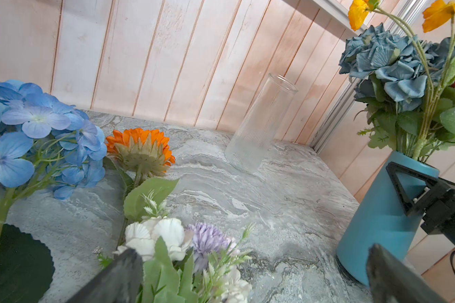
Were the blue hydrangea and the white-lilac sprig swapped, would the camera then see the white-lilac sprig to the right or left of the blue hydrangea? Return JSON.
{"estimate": "left"}
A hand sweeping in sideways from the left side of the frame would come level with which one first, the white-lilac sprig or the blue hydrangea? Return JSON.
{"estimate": "the blue hydrangea"}
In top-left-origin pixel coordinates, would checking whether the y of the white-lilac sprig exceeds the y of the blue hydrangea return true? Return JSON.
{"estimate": "yes"}
